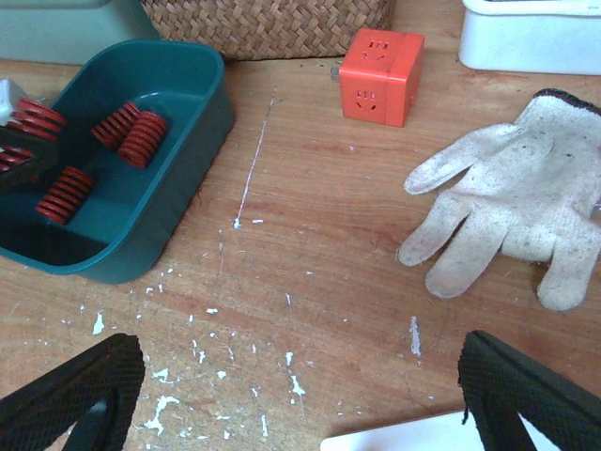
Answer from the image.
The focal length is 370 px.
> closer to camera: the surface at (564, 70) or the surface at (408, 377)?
surface at (408, 377)
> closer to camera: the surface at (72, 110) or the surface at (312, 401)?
surface at (312, 401)
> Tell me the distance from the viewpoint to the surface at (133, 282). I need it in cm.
31.6
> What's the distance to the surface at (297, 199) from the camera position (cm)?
32.5
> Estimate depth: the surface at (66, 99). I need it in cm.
35.5
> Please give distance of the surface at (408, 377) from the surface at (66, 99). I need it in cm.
39.3
